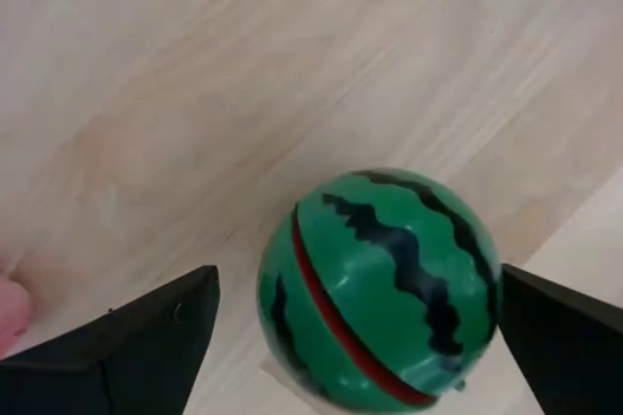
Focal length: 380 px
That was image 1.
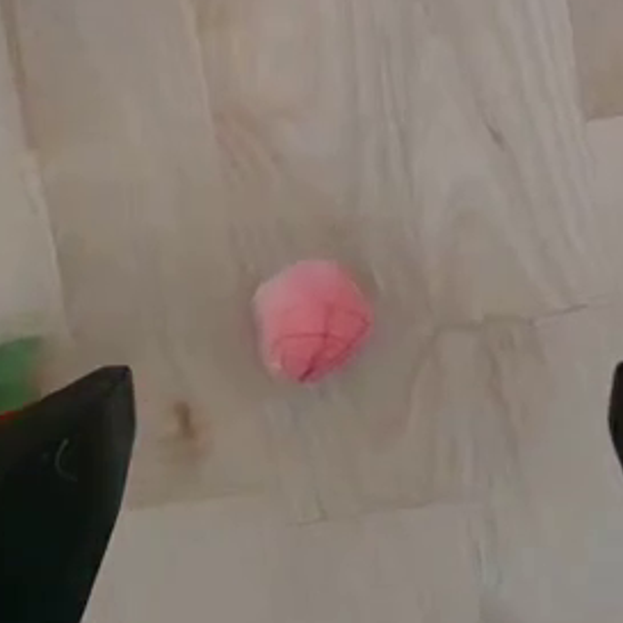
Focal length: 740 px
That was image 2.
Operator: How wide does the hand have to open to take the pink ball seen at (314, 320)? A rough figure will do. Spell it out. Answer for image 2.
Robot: twenty-seven millimetres
